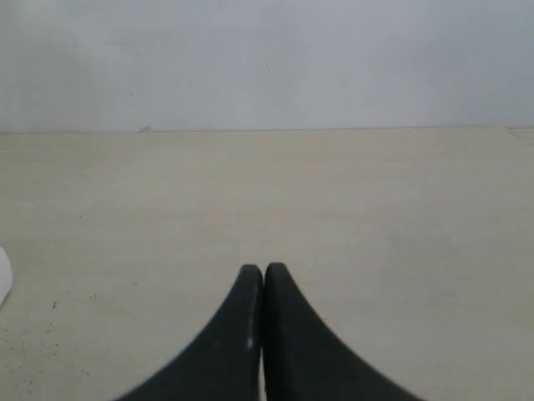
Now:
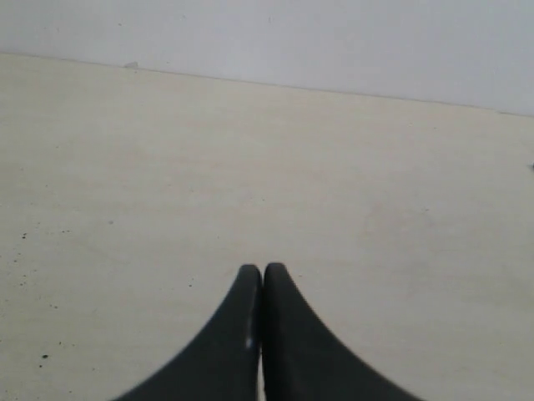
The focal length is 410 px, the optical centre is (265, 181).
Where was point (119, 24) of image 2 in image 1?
[130, 94]
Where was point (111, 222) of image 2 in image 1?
[134, 283]
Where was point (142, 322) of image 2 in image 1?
hidden
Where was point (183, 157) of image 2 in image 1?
[199, 211]
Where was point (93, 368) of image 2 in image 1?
out of view
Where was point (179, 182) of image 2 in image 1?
[197, 236]
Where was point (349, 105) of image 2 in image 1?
[354, 141]
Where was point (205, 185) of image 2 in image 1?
[221, 236]
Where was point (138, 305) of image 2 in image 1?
hidden
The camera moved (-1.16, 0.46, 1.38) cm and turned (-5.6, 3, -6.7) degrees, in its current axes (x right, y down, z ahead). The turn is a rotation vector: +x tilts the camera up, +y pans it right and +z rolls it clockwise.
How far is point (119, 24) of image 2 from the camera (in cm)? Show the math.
Match in image 1: (130, 94)
Lens distortion: small
With the camera's turn undone = (130, 94) rotated by (5.6, -3, 6.7) degrees = (116, 32)
Disparity in y = 32 - 24 = 8 px, too small to triangulate
Depth by eye: about 61.4 cm
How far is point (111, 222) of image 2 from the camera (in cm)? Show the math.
Match in image 1: (134, 283)
Lens distortion: small
With the camera's turn undone = (134, 283) rotated by (5.6, -3, 6.7) degrees = (104, 226)
Disparity in x = 104 - 111 = -7 px, too small to triangulate
Depth by eye: about 36.8 cm
